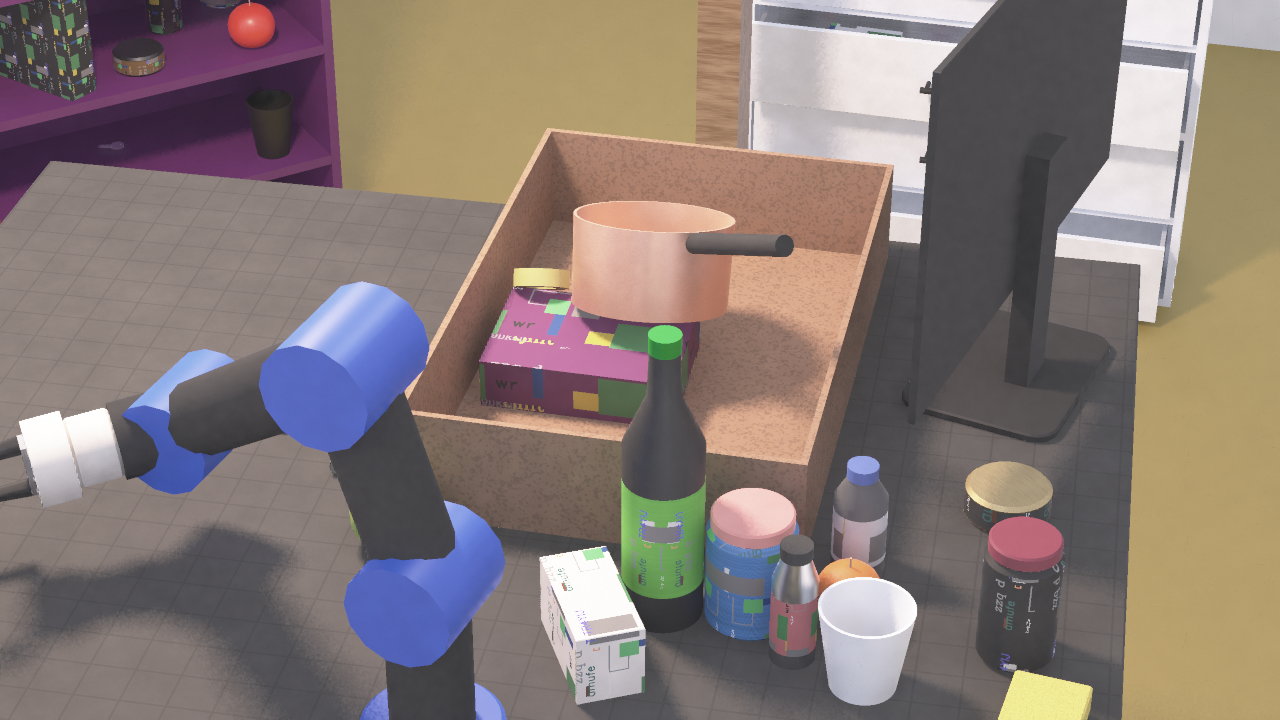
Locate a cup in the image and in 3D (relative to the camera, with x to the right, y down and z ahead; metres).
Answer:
[865,637], at (0.195, 0.240, 2.222)

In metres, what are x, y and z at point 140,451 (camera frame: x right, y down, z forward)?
(-0.460, 0.084, 2.363)

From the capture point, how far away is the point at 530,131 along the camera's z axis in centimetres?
504.8

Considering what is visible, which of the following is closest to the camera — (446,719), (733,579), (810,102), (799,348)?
(446,719)

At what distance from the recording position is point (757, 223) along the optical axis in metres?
2.94

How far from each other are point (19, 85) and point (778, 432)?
6.708 feet

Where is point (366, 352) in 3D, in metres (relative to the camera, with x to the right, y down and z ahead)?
(-0.212, -0.006, 1.994)

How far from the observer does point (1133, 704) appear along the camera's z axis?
11.820 feet

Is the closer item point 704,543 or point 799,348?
point 704,543

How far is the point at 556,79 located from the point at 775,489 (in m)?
2.94

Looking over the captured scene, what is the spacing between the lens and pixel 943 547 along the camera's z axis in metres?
2.47

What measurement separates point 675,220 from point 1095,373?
0.48m

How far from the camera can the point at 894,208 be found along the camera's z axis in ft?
15.33

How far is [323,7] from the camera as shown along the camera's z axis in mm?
4327

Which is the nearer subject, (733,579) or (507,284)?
(733,579)

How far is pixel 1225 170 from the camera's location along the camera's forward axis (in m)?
4.93

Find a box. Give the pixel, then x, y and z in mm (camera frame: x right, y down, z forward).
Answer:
(571, 359), at (-71, -1, 2642)

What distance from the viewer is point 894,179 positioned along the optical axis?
449.2cm

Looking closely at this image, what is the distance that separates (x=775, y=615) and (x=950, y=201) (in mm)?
414
